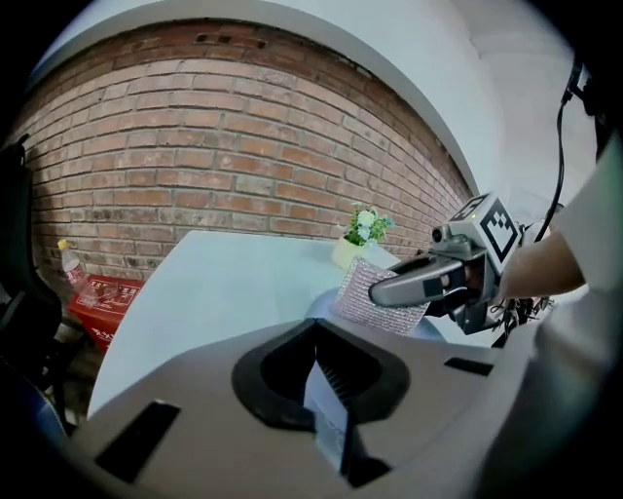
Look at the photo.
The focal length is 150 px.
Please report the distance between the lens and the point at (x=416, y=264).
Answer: 0.177 m
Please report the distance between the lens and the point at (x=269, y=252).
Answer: 0.379 m
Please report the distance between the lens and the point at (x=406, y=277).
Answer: 0.138 m
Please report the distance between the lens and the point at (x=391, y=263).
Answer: 0.525 m
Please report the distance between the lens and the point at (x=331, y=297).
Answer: 0.236 m
